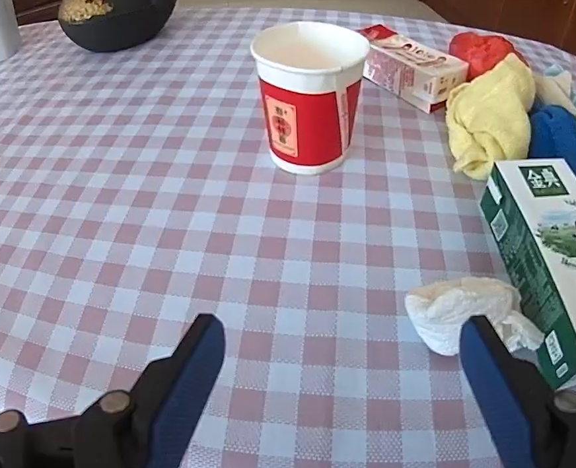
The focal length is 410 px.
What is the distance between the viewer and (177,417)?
8.2 cm

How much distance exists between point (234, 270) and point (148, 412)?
0.441ft

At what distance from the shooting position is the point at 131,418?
75 millimetres

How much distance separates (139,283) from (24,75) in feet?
1.216

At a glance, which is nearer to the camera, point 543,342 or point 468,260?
point 543,342

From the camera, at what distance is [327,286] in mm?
201

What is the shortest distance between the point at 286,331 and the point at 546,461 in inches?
5.40

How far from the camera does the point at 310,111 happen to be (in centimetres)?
21.3

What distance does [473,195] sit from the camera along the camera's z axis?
242 mm

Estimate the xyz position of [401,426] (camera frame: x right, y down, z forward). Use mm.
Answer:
(46, 82, 152)

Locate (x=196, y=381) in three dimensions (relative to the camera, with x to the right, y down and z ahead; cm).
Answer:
(-2.4, 3.7, 9.5)

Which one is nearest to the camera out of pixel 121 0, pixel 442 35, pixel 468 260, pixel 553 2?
pixel 468 260

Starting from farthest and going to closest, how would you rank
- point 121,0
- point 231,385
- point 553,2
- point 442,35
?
point 553,2 > point 442,35 > point 121,0 > point 231,385

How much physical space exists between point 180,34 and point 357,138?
28.5cm

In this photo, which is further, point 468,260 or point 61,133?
point 61,133

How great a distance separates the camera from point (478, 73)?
0.289 m

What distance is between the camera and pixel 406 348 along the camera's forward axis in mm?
177

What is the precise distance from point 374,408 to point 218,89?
0.926 ft

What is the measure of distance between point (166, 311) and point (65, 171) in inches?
6.01

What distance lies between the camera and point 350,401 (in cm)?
16.2

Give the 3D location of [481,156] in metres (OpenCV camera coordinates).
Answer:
(0.120, -0.048, 0.228)

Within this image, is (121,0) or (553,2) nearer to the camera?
(121,0)

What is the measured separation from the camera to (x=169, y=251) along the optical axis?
0.217 metres
